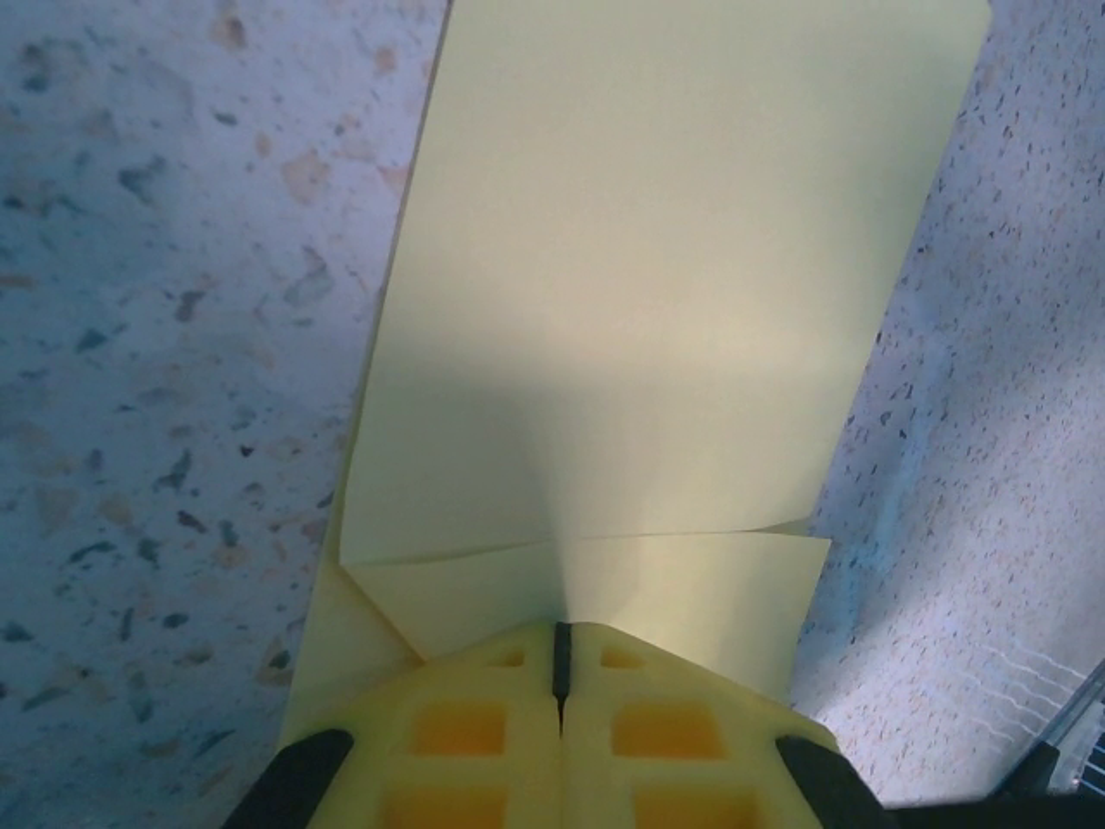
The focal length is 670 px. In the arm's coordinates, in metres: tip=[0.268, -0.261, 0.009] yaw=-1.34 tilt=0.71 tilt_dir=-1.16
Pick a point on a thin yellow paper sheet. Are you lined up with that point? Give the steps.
Thin yellow paper sheet: pixel (656, 294)
Spot straight below the gripper: (552, 652)
Error right in the picture ≈ 0.017 m
Error up in the picture ≈ 0.049 m
Picture right, in the arm's axes = (cos(yaw), sin(yaw)) = (cos(-1.34), sin(-1.34)) = (0.229, -0.973)
Picture up, in the arm's axes = (-sin(yaw), cos(yaw)) = (0.973, 0.229)
Move = error right * picture right + error up * picture up = 0.017 * (0.229, -0.973) + 0.049 * (0.973, 0.229) = (0.052, -0.005) m
Goal = tip + move = (0.268, -0.261) + (0.052, -0.005) = (0.320, -0.266) m
Length of the move = sqrt(0.052^2 + (-0.005)^2) = 0.052 m
Lined up (within 0.02 m)? 0.052 >= 0.02, so no
